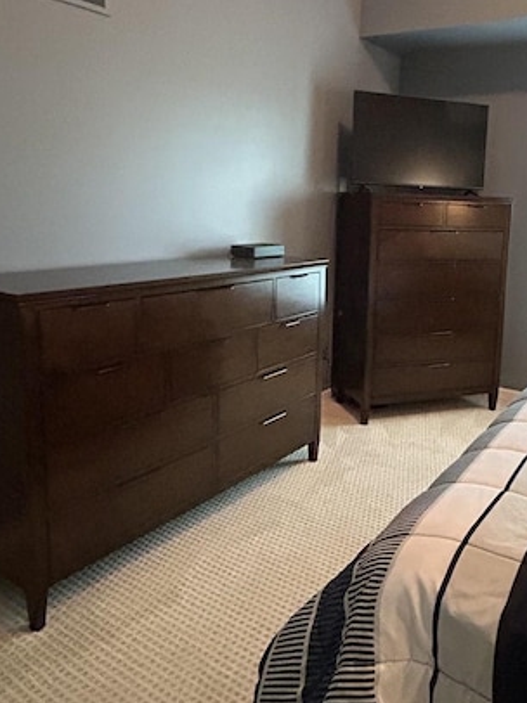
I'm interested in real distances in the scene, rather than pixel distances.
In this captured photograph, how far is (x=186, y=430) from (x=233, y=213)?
3.95 feet

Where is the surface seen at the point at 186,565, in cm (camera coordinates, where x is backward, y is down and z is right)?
(-217, 71, -24)

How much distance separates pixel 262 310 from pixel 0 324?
0.97m

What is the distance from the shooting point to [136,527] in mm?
2107

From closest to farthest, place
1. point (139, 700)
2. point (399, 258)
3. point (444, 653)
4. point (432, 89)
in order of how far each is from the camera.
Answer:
point (444, 653) → point (139, 700) → point (399, 258) → point (432, 89)

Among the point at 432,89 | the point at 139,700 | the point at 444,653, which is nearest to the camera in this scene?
the point at 444,653

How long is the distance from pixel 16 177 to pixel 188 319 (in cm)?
74

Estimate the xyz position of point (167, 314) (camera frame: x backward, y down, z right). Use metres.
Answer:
(-2.01, -0.14, -0.30)

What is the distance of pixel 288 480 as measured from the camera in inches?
108

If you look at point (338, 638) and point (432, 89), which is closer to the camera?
point (338, 638)

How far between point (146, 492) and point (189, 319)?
1.94 feet

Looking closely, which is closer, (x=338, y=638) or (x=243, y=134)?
(x=338, y=638)

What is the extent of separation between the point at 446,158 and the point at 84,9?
2.11 meters

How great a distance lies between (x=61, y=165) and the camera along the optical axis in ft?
7.15

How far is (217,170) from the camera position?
2780mm

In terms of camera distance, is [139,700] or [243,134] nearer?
[139,700]

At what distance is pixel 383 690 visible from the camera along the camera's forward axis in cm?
95

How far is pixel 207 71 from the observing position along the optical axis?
261cm

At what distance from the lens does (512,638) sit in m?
0.87

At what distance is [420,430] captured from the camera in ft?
10.6

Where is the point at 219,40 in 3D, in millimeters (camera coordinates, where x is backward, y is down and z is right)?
(-2629, -1431, -193)

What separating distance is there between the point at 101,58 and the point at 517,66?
2530mm

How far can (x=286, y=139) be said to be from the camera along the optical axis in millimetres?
3124
